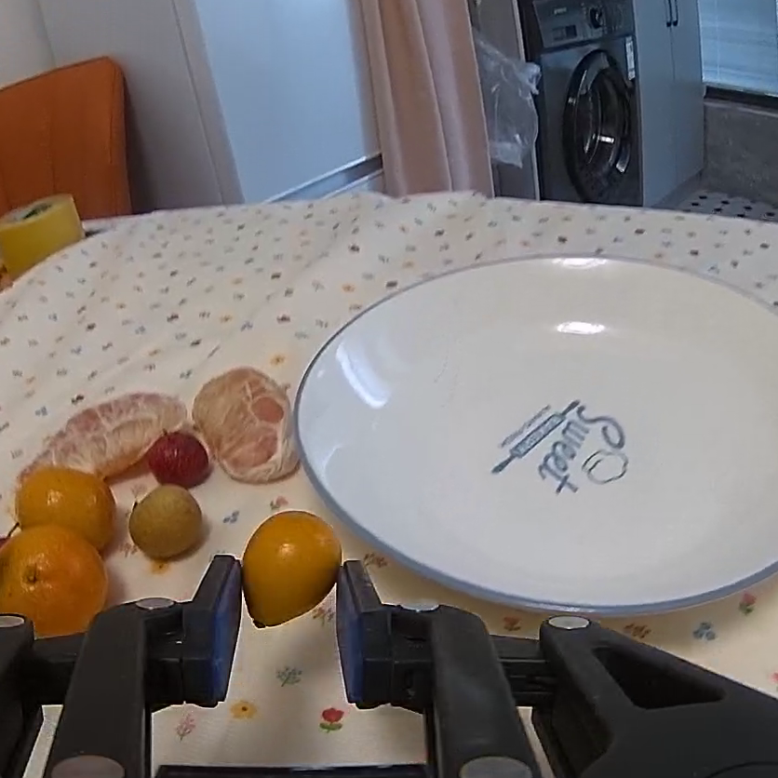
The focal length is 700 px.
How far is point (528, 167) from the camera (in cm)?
150.7
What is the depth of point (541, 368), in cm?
29.3
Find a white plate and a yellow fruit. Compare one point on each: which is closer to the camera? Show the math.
White plate: at (611, 437), depth ≈ 25.1 cm
Yellow fruit: at (291, 559), depth ≈ 14.2 cm
Comparison: 14.2 < 25.1
Answer: yellow fruit
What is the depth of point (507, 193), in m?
1.525
